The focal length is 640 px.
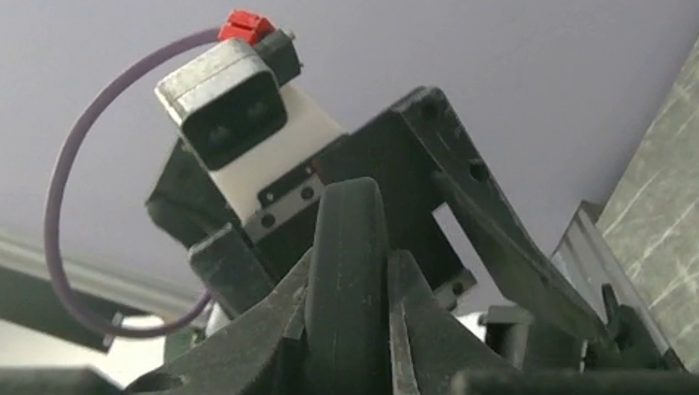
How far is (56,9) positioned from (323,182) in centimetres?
59.0

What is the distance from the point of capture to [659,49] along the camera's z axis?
0.687 meters

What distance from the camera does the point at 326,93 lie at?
0.740 meters

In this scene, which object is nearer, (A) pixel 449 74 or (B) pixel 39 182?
(A) pixel 449 74

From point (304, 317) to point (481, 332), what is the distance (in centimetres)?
42.7

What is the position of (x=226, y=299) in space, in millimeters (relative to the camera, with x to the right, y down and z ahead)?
(-46, 39, 248)

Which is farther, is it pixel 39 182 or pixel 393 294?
pixel 39 182

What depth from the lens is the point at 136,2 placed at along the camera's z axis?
71.3 centimetres

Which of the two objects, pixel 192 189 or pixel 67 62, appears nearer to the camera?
pixel 192 189

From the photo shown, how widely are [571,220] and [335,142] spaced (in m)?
0.584

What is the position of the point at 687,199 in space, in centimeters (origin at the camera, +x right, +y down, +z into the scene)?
(31.1, 0.2, 56.9)

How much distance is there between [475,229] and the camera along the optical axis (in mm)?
266

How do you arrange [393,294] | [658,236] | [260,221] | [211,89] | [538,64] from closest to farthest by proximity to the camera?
[393,294] < [211,89] < [260,221] < [658,236] < [538,64]

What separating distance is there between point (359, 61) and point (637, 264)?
36.7cm

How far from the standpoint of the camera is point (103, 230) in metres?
0.830

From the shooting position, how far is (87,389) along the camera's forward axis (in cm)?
3.8

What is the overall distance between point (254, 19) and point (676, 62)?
0.598 metres

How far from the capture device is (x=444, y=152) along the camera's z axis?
26.1cm

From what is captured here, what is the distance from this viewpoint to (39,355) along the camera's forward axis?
3.285 metres

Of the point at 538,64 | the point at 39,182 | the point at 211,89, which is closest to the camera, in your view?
the point at 211,89

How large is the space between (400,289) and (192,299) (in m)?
0.766

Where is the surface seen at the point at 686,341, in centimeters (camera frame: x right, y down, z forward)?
(27.5, 11.7, 50.8)

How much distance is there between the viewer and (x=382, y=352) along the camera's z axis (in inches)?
3.79
